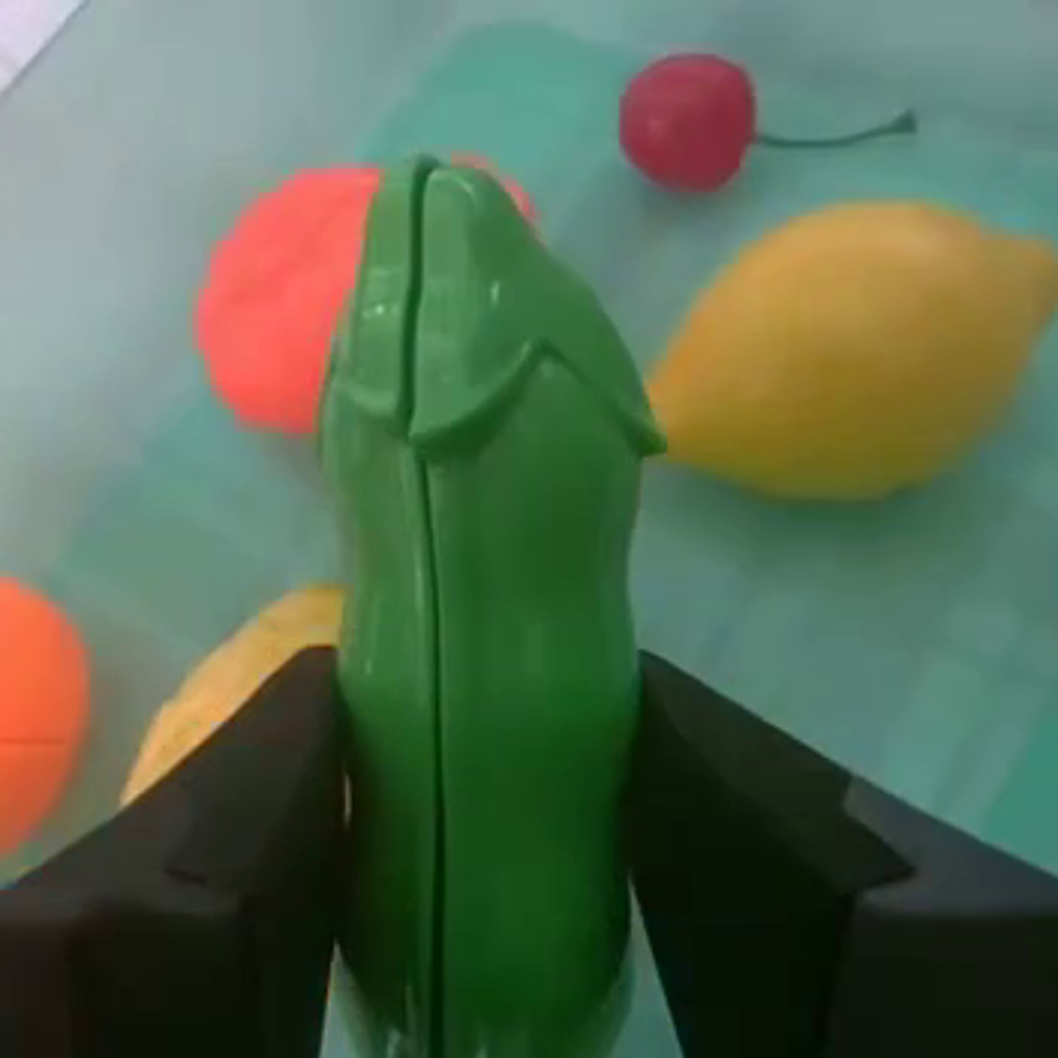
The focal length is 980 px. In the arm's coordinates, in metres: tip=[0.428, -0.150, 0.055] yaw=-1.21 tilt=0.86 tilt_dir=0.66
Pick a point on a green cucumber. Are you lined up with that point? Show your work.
Green cucumber: pixel (476, 542)
Going straight down, the gripper lands at: (493, 696)
Offset right in the image ≈ 0.006 m
Offset up in the image ≈ 0.004 m
Image right, in the arm's axes = (cos(yaw), sin(yaw)) = (cos(-1.21), sin(-1.21)) = (0.353, -0.936)
Image up, in the arm's axes = (-sin(yaw), cos(yaw)) = (0.936, 0.353)
Move = offset right × image right + offset up × image up = 0.006 × (0.353, -0.936) + 0.004 × (0.936, 0.353) = (0.006, -0.004) m
Goal = tip + move = (0.428, -0.150) + (0.006, -0.004) = (0.434, -0.154) m
Length of the move = √(0.006² + (-0.004)²) = 0.007 m
Lined up (within 0.02 m)? 0.007 < 0.02, so yes
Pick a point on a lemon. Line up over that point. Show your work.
Lemon: pixel (855, 344)
Going straight down, the gripper lands at: (493, 696)
Offset right in the image ≈ 0.050 m
Offset up in the image ≈ 0.055 m
Image right, in the arm's axes = (cos(yaw), sin(yaw)) = (cos(-1.21), sin(-1.21)) = (0.353, -0.936)
Image up, in the arm's axes = (-sin(yaw), cos(yaw)) = (0.936, 0.353)
Move = offset right × image right + offset up × image up = 0.050 × (0.353, -0.936) + 0.055 × (0.936, 0.353) = (0.069, -0.027) m
Goal = tip + move = (0.428, -0.150) + (0.069, -0.027) = (0.497, -0.177) m
Length of the move = √(0.069² + (-0.027)²) = 0.074 m
Lined up to begin with (within 0.02 m)? 0.074 ≥ 0.02, so no
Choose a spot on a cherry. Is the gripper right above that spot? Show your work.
Cherry: pixel (689, 112)
Going straight down, the gripper lands at: (493, 696)
Offset right in the image ≈ 0.033 m
Offset up in the image ≈ 0.116 m
Image right, in the arm's axes = (cos(yaw), sin(yaw)) = (cos(-1.21), sin(-1.21)) = (0.353, -0.936)
Image up, in the arm's axes = (-sin(yaw), cos(yaw)) = (0.936, 0.353)
Move = offset right × image right + offset up × image up = 0.033 × (0.353, -0.936) + 0.116 × (0.936, 0.353) = (0.120, 0.010) m
Goal = tip + move = (0.428, -0.150) + (0.120, 0.010) = (0.548, -0.140) m
Length of the move = √(0.120² + 0.010²) = 0.120 m
Lined up (within 0.02 m)? 0.120 ≥ 0.02, so no
